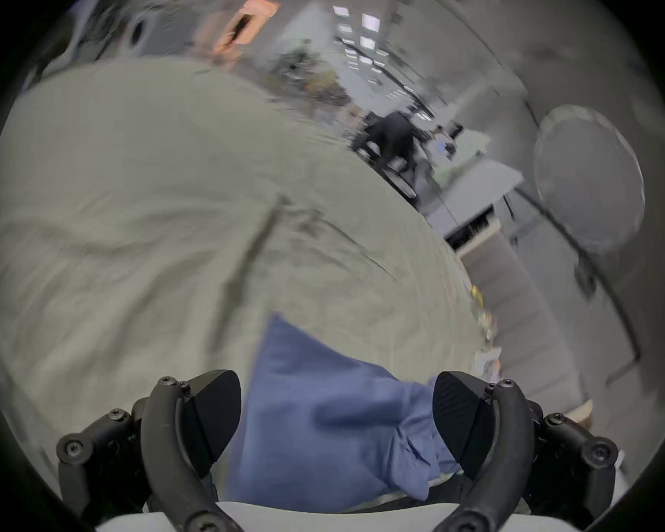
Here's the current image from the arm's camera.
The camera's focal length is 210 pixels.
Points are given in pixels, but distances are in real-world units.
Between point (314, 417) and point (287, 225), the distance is 9.6in.
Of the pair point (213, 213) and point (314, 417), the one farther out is point (213, 213).
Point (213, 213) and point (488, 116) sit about 274.2in from each other.
